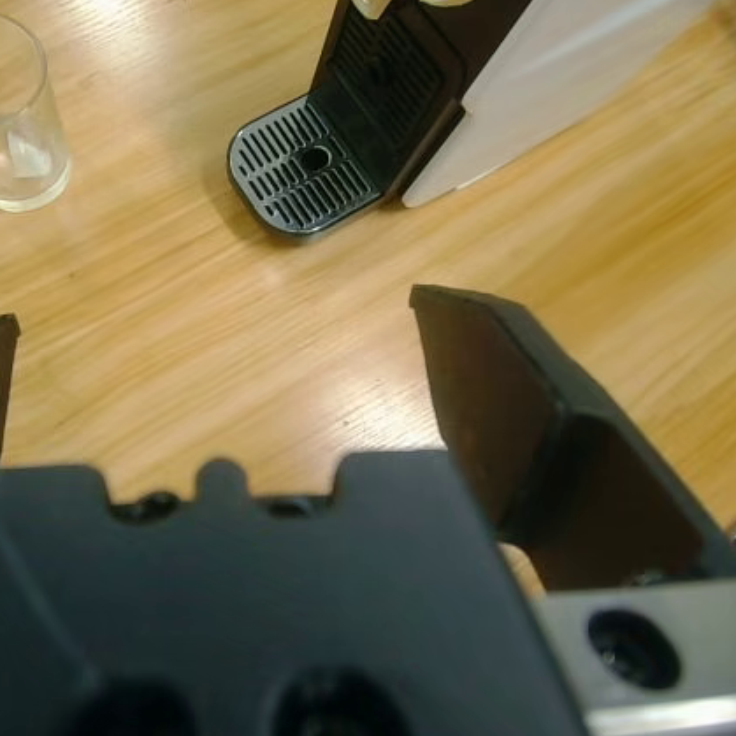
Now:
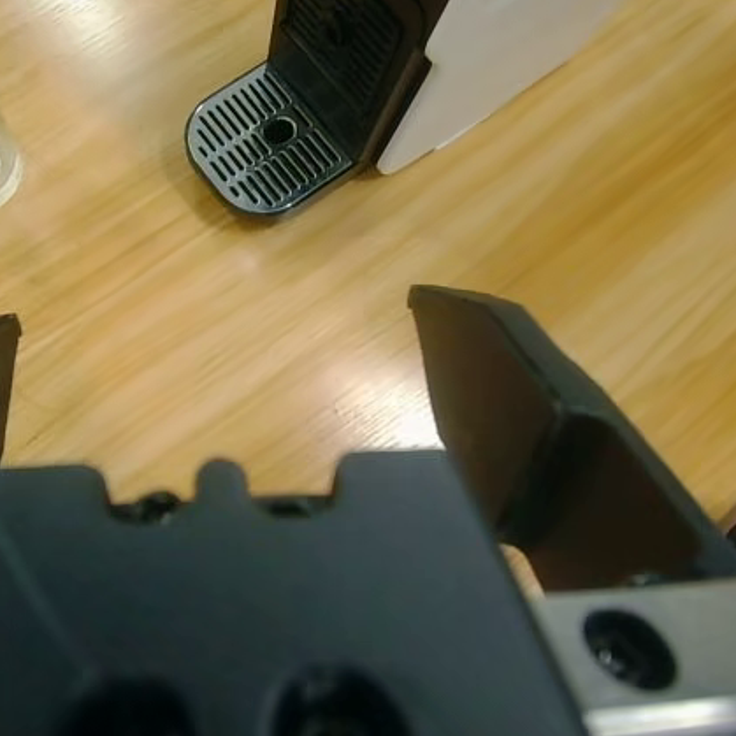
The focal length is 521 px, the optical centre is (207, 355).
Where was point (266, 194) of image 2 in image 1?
[298, 215]
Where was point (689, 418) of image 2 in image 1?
[674, 460]
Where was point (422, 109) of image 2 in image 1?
[451, 151]
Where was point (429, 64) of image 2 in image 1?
[464, 111]
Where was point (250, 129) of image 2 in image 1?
[288, 154]
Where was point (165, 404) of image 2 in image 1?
[187, 403]
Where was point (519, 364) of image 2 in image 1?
on the gripper
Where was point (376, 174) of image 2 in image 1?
[401, 207]
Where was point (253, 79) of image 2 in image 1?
[295, 109]
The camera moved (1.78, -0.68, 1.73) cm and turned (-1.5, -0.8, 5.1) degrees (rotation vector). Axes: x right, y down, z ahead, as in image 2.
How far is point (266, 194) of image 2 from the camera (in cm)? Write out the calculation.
Same point in image 1: (298, 215)
Lens distortion: small
Without the rotation = (298, 215) rotated by (1.5, 0.8, -5.1) degrees = (293, 192)
Disparity in x = 293 - 266 = 27 px
Pixels from centre = 293 - 207 = 86 px
Depth = (focal length * move right - pixels from centre * move ahead) / disparity = (521 * 1.78 - 86 * 1.73) / 27 = (927.38 - 148.78) / 27 = 778.6 / 27 = 28.8 cm
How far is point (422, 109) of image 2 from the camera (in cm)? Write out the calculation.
Same point in image 1: (451, 151)
Lens distortion: small
Without the rotation = (451, 151) rotated by (1.5, 0.8, -5.1) degrees = (443, 112)
Disparity in x = 443 - 422 = 21 px
Pixels from centre = 443 - 207 = 236 px
Depth = (focal length * move right - pixels from centre * move ahead) / disparity = (521 * 1.78 - 236 * 1.73) / 21 = (927.38 - 408.28) / 21 = 519.1 / 21 = 24.7 cm
